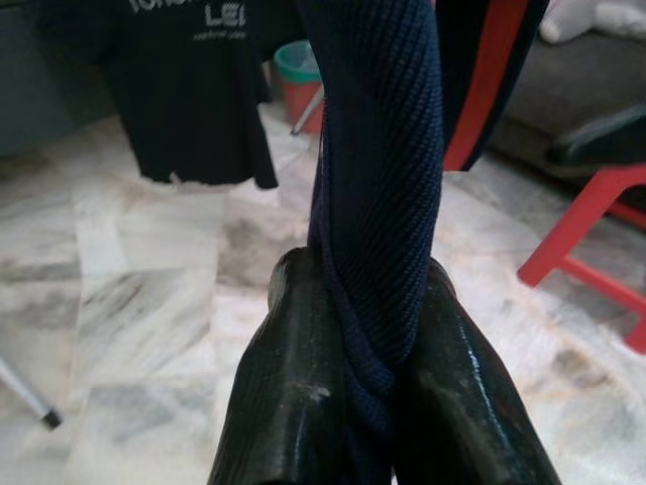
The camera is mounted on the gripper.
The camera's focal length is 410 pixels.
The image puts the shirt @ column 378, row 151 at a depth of 6 cm.
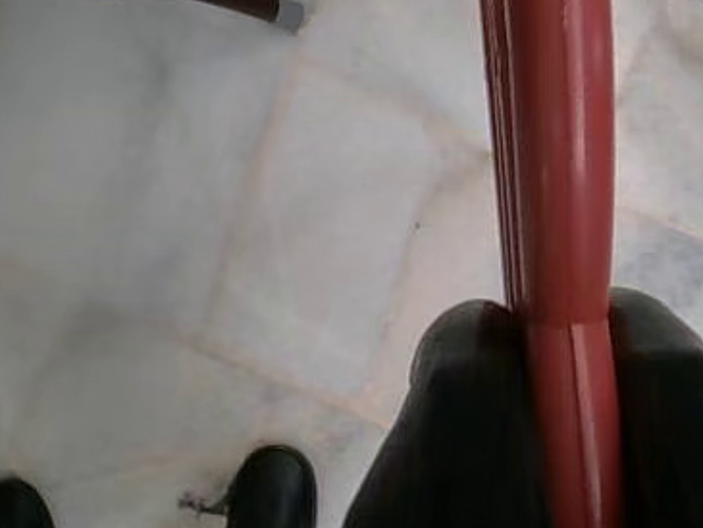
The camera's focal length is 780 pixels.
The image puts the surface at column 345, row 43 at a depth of 66 cm.
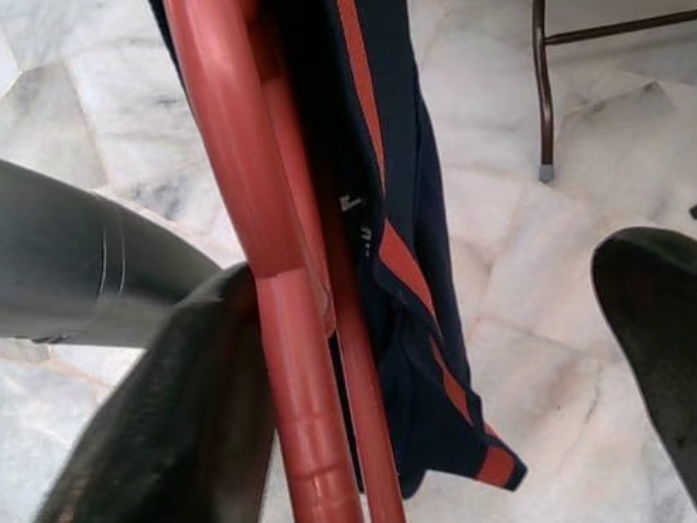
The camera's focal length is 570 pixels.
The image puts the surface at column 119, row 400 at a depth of 7 cm.
